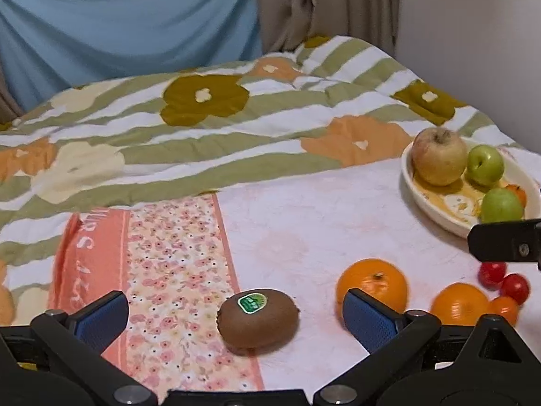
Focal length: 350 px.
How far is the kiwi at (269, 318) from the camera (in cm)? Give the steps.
Physical span ~ 6.5 cm
Endpoints: (218, 330), (299, 312)
Span in pixels = sqrt((299 - 218)**2 + (330 - 312)**2) = 83 px
Distance from the camera = focal length * physical span / span in pixels = 350 * 6.5 / 83 = 27.4 cm
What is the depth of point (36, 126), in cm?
106.0
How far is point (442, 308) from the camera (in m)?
0.232
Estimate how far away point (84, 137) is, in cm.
91.8
